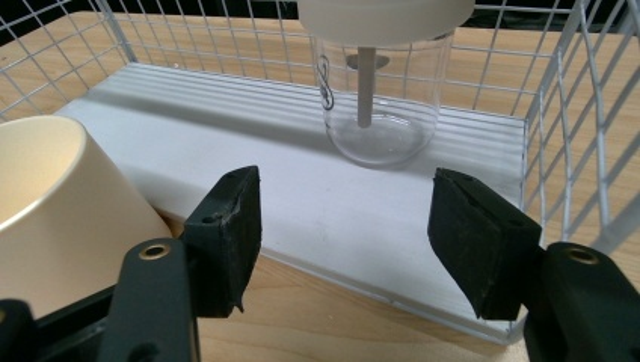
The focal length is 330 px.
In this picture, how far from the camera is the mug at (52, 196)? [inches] Approximately 4.7 in.
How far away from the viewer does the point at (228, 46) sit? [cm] Roughly 39.3 cm from the viewpoint.
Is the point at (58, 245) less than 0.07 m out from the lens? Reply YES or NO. NO.
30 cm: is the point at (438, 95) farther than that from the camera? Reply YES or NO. NO.
